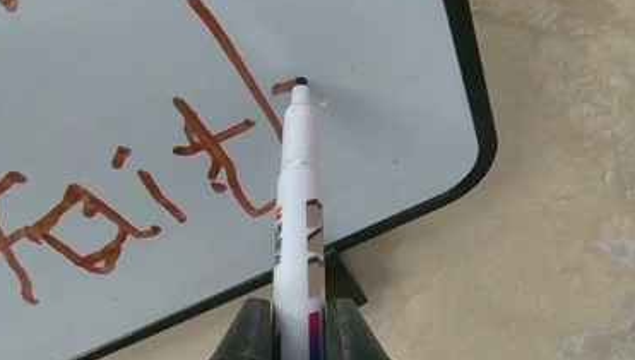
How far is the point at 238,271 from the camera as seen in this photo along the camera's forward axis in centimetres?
23.6

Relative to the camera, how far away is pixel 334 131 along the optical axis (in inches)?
7.99

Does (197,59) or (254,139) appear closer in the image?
(197,59)

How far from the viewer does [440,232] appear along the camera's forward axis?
26.6 centimetres

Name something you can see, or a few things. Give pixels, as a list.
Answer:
- white marker [296, 210]

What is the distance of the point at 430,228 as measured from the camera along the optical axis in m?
0.267

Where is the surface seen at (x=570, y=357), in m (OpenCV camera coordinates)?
(0.089, 0.063, 0.258)

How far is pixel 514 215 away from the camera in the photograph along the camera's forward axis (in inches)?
10.42

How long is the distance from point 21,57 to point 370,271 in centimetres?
14.6

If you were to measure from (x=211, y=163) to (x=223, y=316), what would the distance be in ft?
0.291

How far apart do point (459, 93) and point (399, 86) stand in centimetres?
1.8

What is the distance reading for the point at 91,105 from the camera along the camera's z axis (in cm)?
17.6

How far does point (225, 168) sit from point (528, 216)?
0.389ft

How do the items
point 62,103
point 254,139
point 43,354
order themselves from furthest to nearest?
point 43,354 > point 254,139 > point 62,103

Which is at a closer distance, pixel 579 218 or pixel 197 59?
pixel 197 59

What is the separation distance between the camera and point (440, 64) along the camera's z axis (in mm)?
195

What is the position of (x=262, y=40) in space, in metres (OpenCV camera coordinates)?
(-0.013, -0.032, 0.176)

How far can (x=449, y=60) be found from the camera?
0.195 metres
